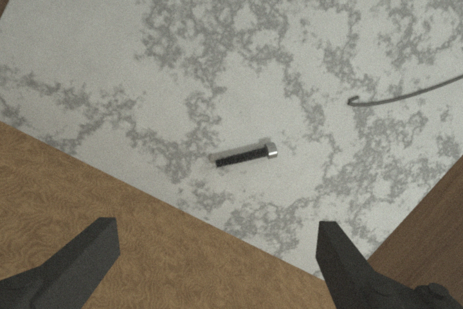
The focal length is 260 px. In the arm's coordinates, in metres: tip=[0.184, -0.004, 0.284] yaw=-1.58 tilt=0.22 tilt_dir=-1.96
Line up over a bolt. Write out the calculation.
Bolt: at (249, 155)
Spot straight below the gripper: (196, 112)
Error right in the picture ≈ 0.076 m
Error up in the picture ≈ -0.062 m
Picture right, in the arm's axes = (cos(yaw), sin(yaw)) = (cos(-1.58), sin(-1.58)) = (-0.009, -1.000)
Picture up, in the arm's axes = (-sin(yaw), cos(yaw)) = (1.000, -0.009)
Move = error right × picture right + error up × picture up = 0.076 × (-0.009, -1.000) + (-0.062) × (1.000, -0.009) = (-0.063, -0.075) m
Goal = tip + move = (0.184, -0.004) + (-0.063, -0.075) = (0.121, -0.079) m
Length of the move = √((-0.063)² + (-0.075)²) = 0.098 m
Lined up to begin with (within 0.02 m)? 0.098 ≥ 0.02, so no
